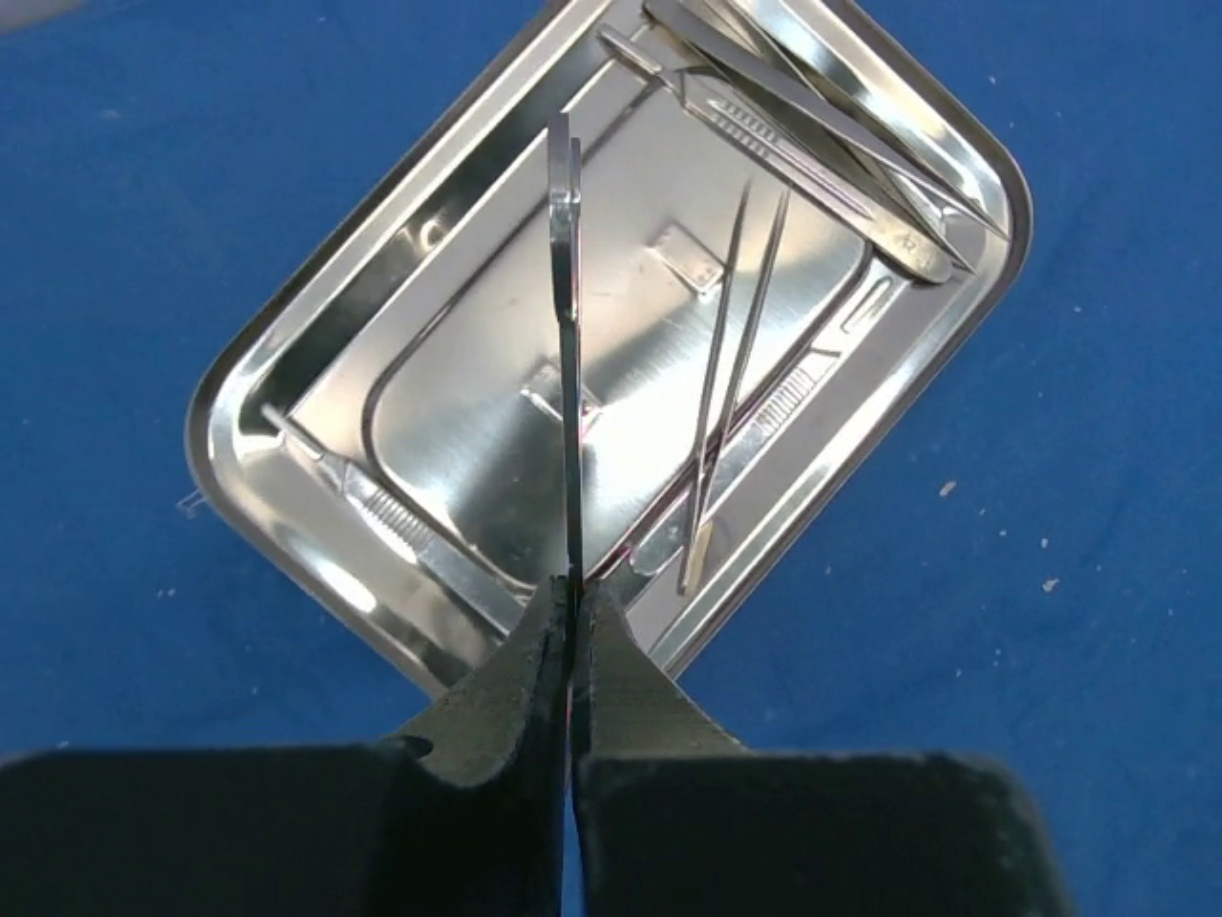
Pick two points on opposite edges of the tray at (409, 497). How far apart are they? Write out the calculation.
True size ≈ 16.8 cm
Edge pixels: (415, 149), (815, 513)
Size in pixels = √((815 - 415)² + (513 - 149)²) = 541 px
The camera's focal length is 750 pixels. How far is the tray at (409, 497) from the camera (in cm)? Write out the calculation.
Distance from the camera = focal length · true size / size in pixels = 750 · 16.8 / 541 = 23.3 cm
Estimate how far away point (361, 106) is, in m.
0.228
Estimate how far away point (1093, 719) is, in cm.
24.0
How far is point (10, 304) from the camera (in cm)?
22.1
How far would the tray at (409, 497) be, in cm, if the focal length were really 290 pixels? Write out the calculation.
Distance from the camera = focal length · true size / size in pixels = 290 · 16.8 / 541 = 9.0 cm
